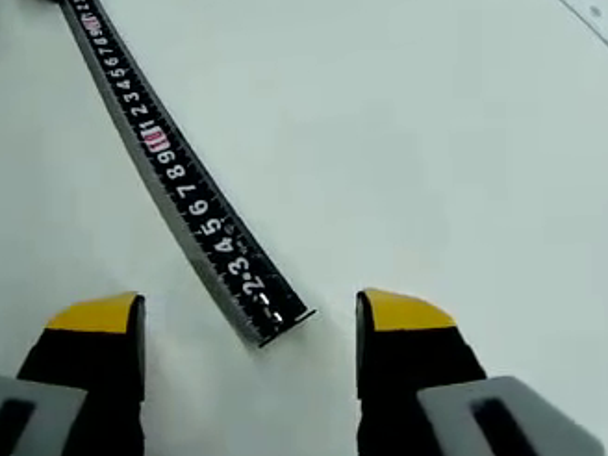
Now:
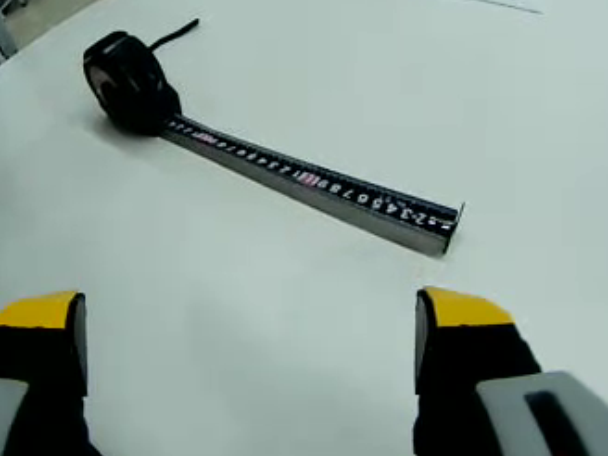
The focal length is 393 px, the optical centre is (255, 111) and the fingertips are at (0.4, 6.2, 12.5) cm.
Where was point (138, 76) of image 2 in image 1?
out of view
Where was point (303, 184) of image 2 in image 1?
[143, 142]
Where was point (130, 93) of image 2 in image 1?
out of view
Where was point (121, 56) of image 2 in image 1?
out of view
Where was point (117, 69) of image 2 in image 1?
out of view
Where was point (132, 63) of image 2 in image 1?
out of view
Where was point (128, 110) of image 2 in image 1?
out of view
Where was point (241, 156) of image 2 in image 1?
[107, 67]
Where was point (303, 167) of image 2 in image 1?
[160, 118]
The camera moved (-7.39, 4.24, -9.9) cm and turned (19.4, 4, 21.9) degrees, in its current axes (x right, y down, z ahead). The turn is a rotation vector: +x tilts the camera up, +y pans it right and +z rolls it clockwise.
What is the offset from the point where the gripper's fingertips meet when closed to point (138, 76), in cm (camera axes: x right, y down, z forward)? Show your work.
Match in image 1: out of view, so can't triangulate
Depth ≈ 31.8 cm
Right of the camera ≈ -9.8 cm
Down from the camera ≈ -2.9 cm
Offset = (right, down, depth) - fingertips = (-9.8, -2.9, 31.8) - (0.4, 6.2, 12.5) = (-10.2, -9.1, 19.3) cm
Between the fingers? no
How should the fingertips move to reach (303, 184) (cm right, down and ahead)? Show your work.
Match in image 1: (143, 142)
Lens distortion: small
Without the rotation = (143, 142) rotated by (-19.4, -4, -21.9) degrees = (149, 337)
Parallax in x = 149 - 303 = -154 px
Pixels from centre = 149 - 255 = -106 px
Depth = (focal length * move right - pixels from centre * move ahead) / parallax = (393 * (-7.39) - (-106) * (-9.9)) / (-154) = (-2904.27 - 1049.4) / (-154) = -3953.67 / (-154) = 25.7 cm
Right of the camera = (x - centre x) * depth / focal length = (303 - 255) * 25.7 / 393 = 3.1 cm
Down from the camera = (y - centre y) * depth / focal length = (184 - 111) * 25.7 / 393 = 4.8 cm
Offset = (right, down, depth) - fingertips = (3.1, 4.8, 25.7) - (0.4, 6.2, 12.5) = (2.7, -1.4, 13.2) cm
Between the fingers? no
